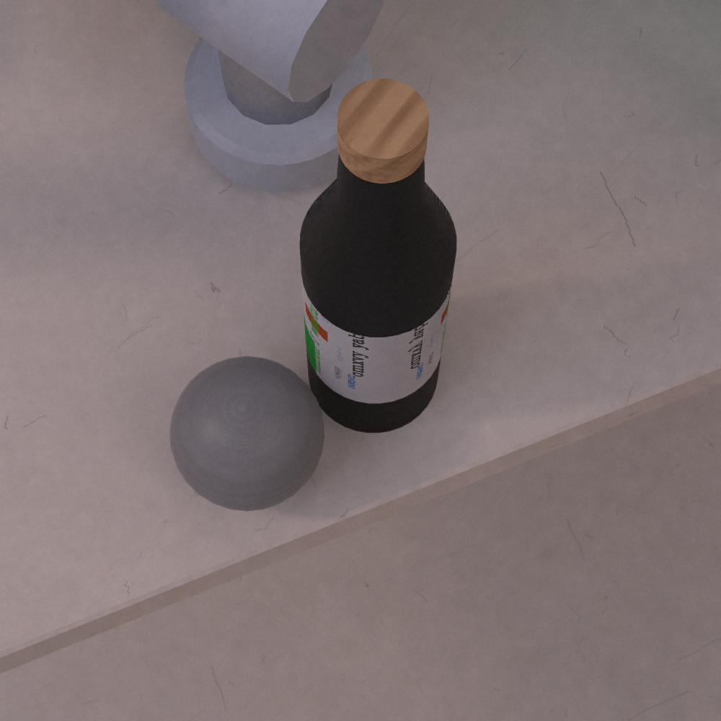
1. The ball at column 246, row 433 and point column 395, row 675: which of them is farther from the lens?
point column 395, row 675
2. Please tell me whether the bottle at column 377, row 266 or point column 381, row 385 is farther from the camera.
point column 381, row 385
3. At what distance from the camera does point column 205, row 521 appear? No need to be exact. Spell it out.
seventy-one centimetres
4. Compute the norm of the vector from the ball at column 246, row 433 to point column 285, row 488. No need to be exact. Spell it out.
three centimetres
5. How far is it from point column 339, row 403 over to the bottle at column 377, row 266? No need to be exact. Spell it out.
fourteen centimetres
